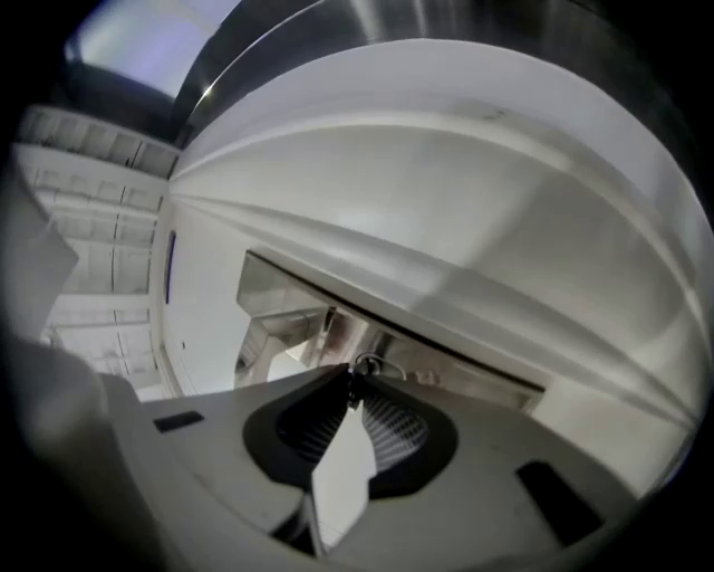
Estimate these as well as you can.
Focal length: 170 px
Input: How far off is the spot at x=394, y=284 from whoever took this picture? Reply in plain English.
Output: The camera is separated from the spot at x=394, y=284 by 92mm.
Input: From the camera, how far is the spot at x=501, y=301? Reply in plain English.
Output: As far as I can tell, the spot at x=501, y=301 is 66mm from the camera.
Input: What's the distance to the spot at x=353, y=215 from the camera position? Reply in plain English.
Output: The spot at x=353, y=215 lies at roughly 95mm from the camera.
